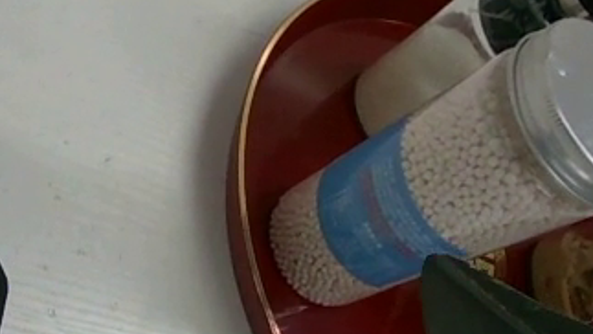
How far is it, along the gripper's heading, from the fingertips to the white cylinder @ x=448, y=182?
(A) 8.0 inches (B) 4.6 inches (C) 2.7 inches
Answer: C
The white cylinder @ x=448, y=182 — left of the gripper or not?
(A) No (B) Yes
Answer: A
